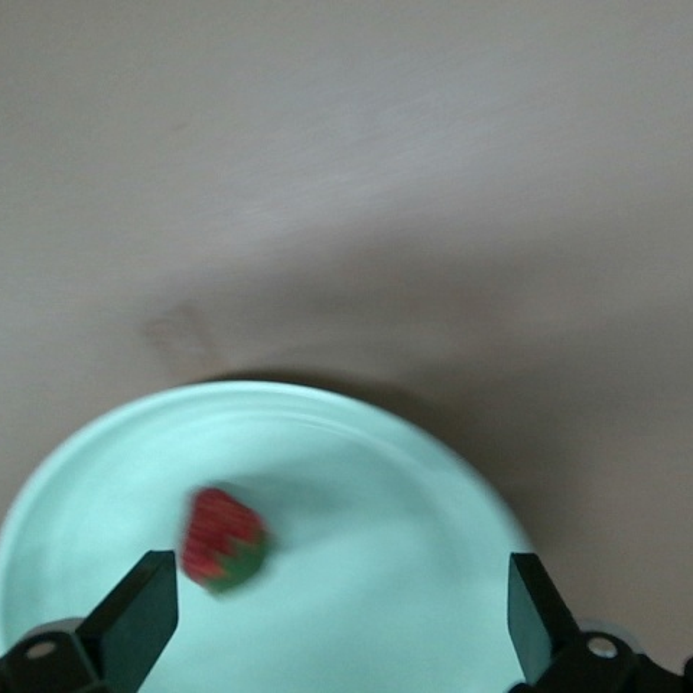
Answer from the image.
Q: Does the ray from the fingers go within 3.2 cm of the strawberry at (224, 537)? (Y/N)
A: N
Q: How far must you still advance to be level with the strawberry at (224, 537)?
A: 1.1 in
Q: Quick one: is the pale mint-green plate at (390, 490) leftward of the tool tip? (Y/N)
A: N
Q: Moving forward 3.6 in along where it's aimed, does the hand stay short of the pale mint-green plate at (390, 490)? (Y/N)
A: N
